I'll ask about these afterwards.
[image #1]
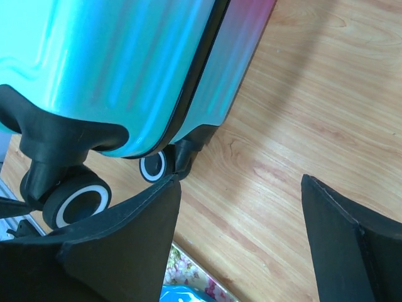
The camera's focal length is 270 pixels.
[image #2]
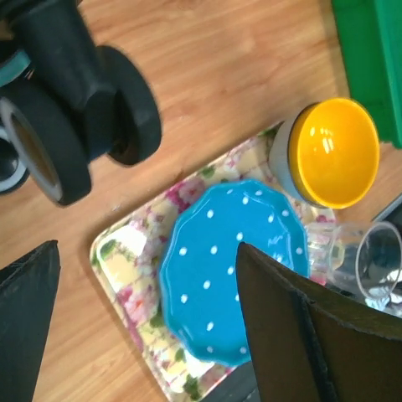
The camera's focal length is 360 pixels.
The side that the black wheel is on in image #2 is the left.
